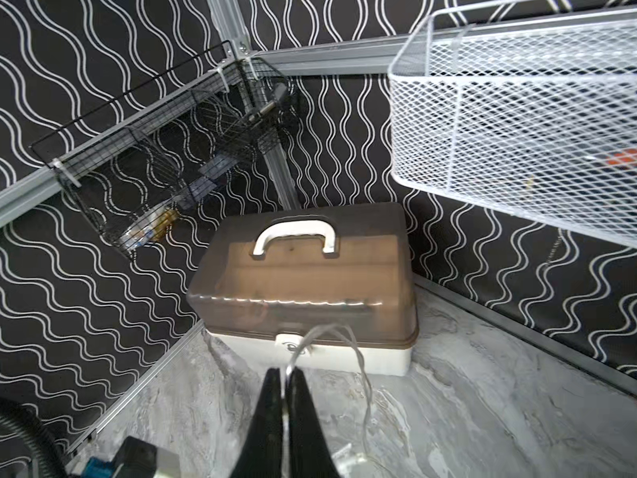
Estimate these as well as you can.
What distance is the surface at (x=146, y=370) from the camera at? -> Depth: 58.1 cm.
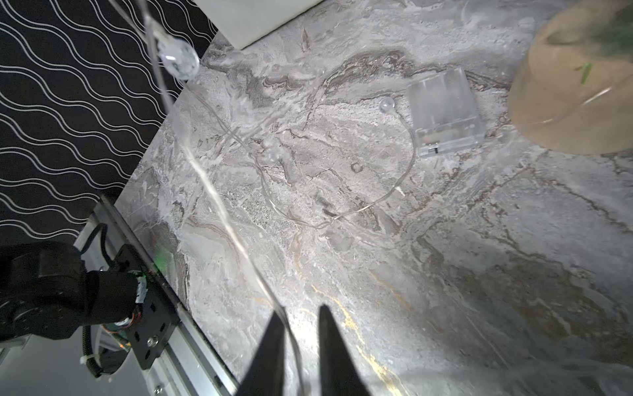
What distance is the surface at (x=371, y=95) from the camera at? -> Depth: 27.8 cm.
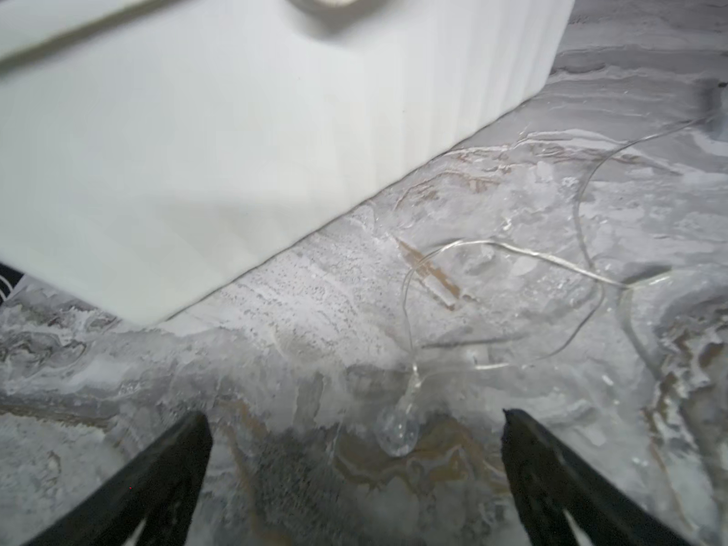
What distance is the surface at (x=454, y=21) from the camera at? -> Depth: 13.5 cm.
